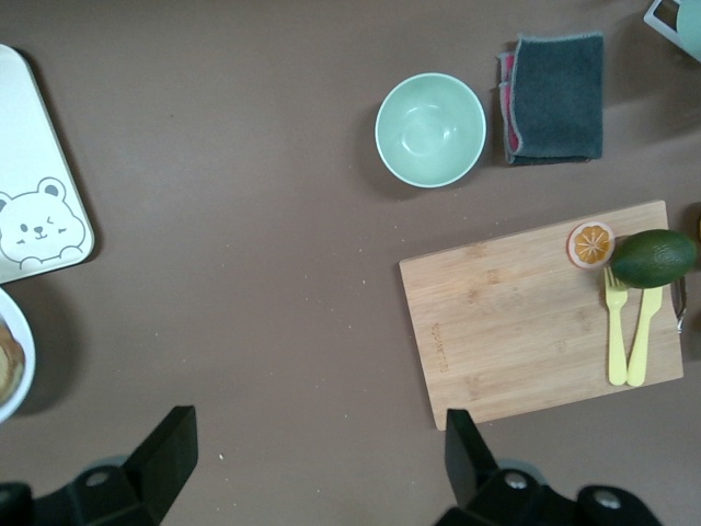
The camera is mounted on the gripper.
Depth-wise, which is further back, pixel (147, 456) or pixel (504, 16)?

pixel (504, 16)

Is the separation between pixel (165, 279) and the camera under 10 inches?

nope

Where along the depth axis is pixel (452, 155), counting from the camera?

19.2 inches

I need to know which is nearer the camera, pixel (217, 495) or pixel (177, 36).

pixel (177, 36)

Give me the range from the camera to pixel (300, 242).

21.1 inches

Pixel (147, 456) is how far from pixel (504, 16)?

21.6 inches

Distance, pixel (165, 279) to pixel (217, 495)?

12.7 inches

